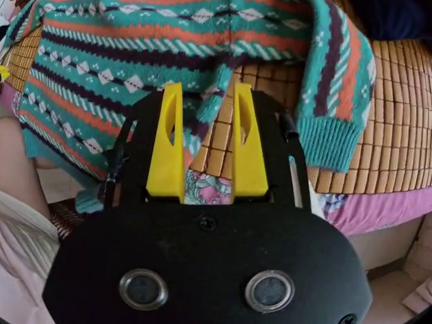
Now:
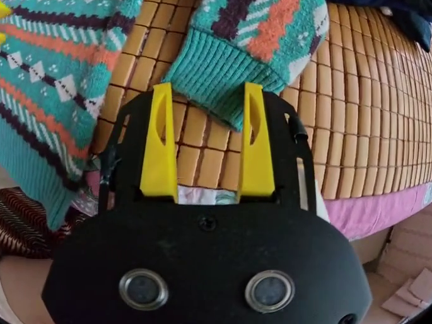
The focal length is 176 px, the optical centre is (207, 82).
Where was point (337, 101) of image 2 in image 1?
[378, 123]
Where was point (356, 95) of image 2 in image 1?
[391, 117]
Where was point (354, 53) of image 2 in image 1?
[391, 83]
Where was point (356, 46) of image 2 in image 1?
[393, 76]
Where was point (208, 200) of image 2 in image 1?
hidden
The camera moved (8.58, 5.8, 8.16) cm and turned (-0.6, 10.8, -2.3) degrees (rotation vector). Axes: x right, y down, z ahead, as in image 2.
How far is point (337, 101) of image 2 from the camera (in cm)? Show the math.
Same point in image 1: (378, 123)
Lens distortion: too large to triangulate
Estimated depth ≈ 20.1 cm
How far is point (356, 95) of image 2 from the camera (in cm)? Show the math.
Same point in image 1: (391, 117)
Lens distortion: too large to triangulate
Estimated depth ≈ 20.3 cm
